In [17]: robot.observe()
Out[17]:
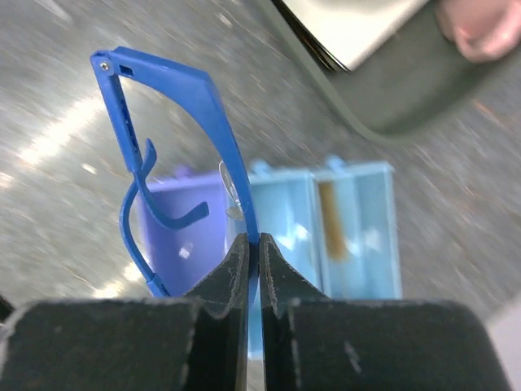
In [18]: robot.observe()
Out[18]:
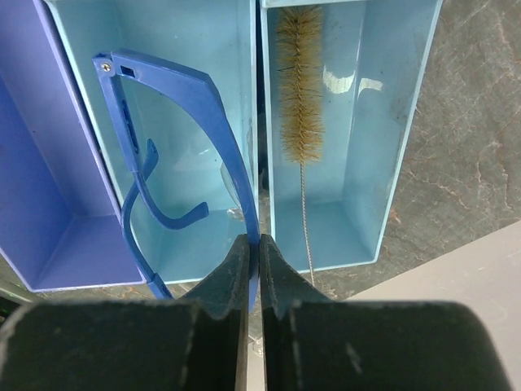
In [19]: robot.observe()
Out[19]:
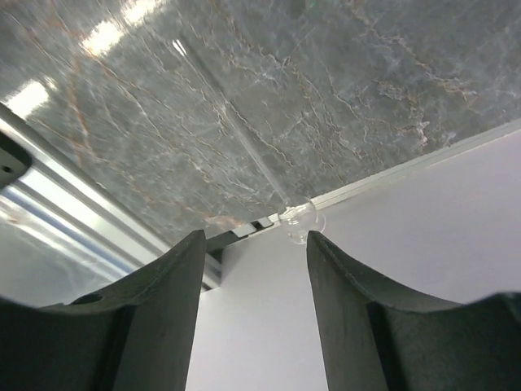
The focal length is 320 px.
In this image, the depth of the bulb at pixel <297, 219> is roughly 283 mm.
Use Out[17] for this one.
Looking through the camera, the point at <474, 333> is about 32 mm away.
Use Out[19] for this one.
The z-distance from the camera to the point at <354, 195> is 268 mm.
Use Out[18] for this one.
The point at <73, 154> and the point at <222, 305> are 199 mm apart.
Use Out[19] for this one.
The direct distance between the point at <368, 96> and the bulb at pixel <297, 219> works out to 121 mm.
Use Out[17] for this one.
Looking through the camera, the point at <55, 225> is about 320 mm away.
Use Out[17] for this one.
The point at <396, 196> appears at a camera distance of 377 mm.
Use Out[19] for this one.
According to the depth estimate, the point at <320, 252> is 117 mm from the camera.
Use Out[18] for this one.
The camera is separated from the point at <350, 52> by 201 mm.
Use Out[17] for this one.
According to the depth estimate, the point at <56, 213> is 319 mm from the camera.
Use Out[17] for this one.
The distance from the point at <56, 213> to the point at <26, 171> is 48 mm.
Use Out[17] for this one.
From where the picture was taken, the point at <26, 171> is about 310 mm away.
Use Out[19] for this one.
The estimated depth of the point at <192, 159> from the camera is 236 mm.
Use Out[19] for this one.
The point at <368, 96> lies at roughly 206 mm from the camera.
